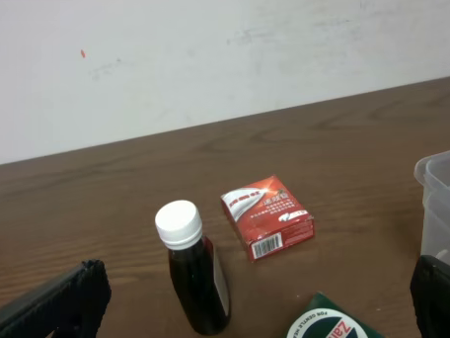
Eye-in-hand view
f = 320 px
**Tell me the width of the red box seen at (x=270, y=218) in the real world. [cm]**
Best guess: 6.8 cm.

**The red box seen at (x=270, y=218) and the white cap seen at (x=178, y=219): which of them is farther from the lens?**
The red box is deeper.

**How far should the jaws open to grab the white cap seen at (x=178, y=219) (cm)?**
Best guess: 2.9 cm.

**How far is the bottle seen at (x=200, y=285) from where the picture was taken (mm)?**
Depth: 233 mm.

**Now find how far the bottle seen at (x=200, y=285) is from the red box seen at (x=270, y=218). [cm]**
Around 10.6 cm.

